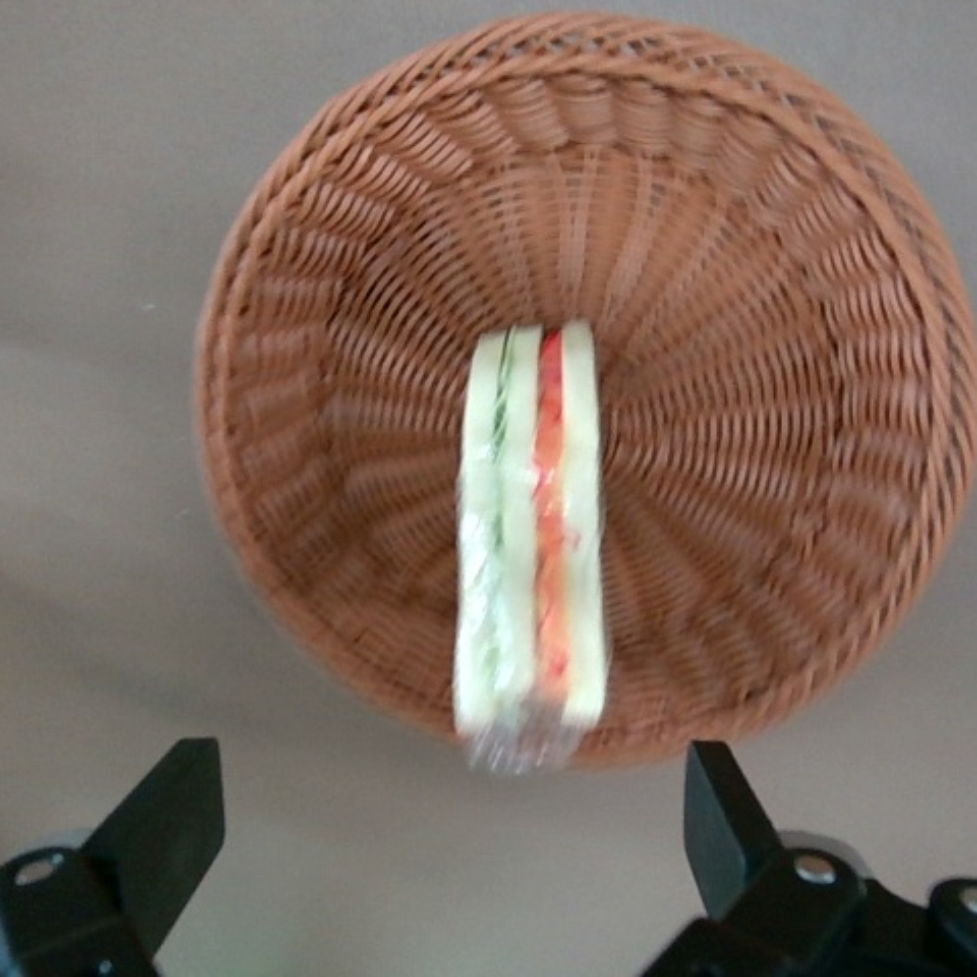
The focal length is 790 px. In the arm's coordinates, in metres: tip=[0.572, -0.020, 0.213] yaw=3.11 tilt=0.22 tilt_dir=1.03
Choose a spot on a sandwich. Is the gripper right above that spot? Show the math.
Sandwich: pixel (528, 546)
Going straight down, the gripper lands at: (517, 534)
Gap right in the picture ≈ 0.004 m
Gap up in the picture ≈ -0.004 m
Picture right, in the arm's axes = (cos(yaw), sin(yaw)) = (cos(3.11), sin(3.11)) = (-1.000, 0.032)
Picture up, in the arm's axes = (-sin(yaw), cos(yaw)) = (-0.032, -1.000)
Move = gap right × picture right + gap up × picture up = 0.004 × (-1.000, 0.032) + (-0.004) × (-0.032, -1.000) = (-0.004, 0.004) m
Target = tip + move = (0.572, -0.020) + (-0.004, 0.004) = (0.568, -0.016) m
Distance to move = √((-0.004)² + 0.004²) = 0.006 m
Lined up (within 0.02 m)? 0.006 < 0.02, so yes
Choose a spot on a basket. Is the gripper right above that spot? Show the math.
Basket: pixel (778, 367)
Going straight down, the gripper lands at: (517, 534)
Gap right in the picture ≈ 0.100 m
Gap up in the picture ≈ 0.043 m
Picture right, in the arm's axes = (cos(yaw), sin(yaw)) = (cos(3.11), sin(3.11)) = (-1.000, 0.032)
Picture up, in the arm's axes = (-sin(yaw), cos(yaw)) = (-0.032, -1.000)
Move = gap right × picture right + gap up × picture up = 0.100 × (-1.000, 0.032) + 0.043 × (-0.032, -1.000) = (-0.101, -0.040) m
Target = tip + move = (0.572, -0.020) + (-0.101, -0.040) = (0.471, -0.060) m
Distance to move = √((-0.101)² + (-0.040)²) = 0.109 m
Lined up (within 0.02 m)? 0.109 ≥ 0.02, so no
